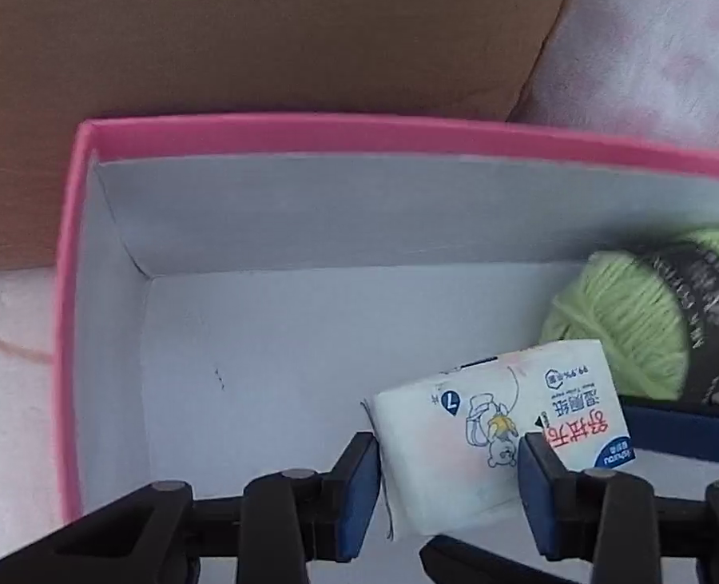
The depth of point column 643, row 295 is 0.198 m.
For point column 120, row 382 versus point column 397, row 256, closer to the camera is point column 120, row 382.
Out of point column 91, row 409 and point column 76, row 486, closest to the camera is point column 76, row 486.
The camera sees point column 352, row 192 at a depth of 0.183 m.
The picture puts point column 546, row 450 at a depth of 0.123 m.
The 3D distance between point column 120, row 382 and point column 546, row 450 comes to 0.130 m.
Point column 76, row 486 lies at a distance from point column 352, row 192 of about 0.116 m.
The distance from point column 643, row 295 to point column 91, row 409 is 0.183 m.
